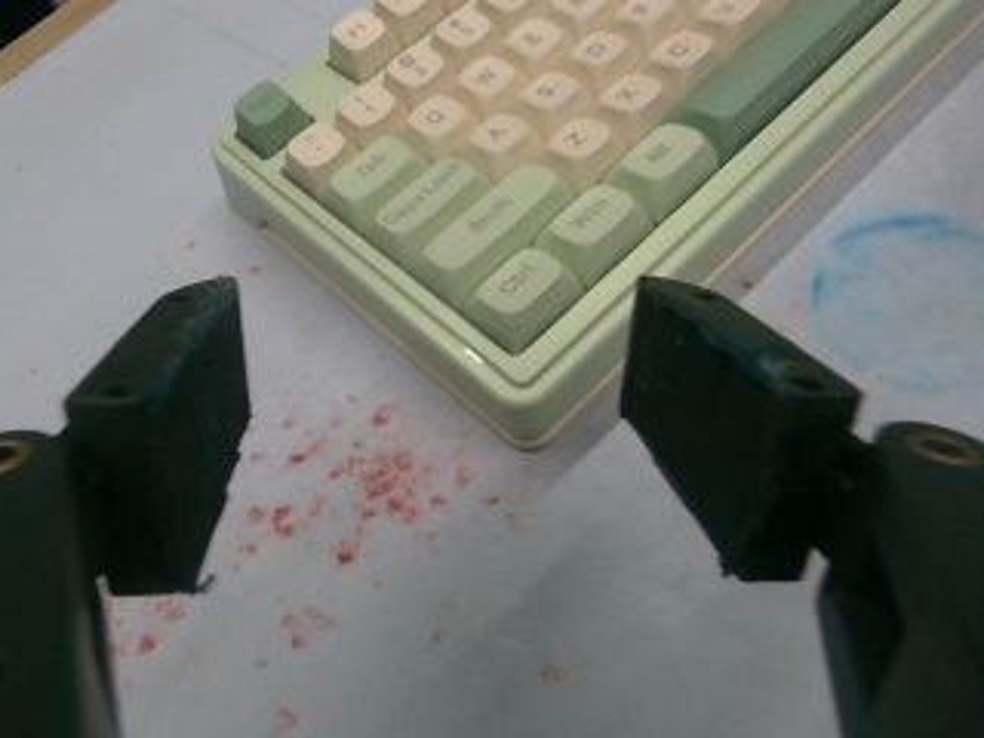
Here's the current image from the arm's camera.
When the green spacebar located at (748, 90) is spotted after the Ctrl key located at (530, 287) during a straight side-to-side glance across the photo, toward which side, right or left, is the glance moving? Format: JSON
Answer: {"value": "right"}
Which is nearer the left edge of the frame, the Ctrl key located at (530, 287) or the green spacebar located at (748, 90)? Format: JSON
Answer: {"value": "the Ctrl key"}
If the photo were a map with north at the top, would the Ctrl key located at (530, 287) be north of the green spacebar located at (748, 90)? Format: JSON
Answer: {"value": "no"}
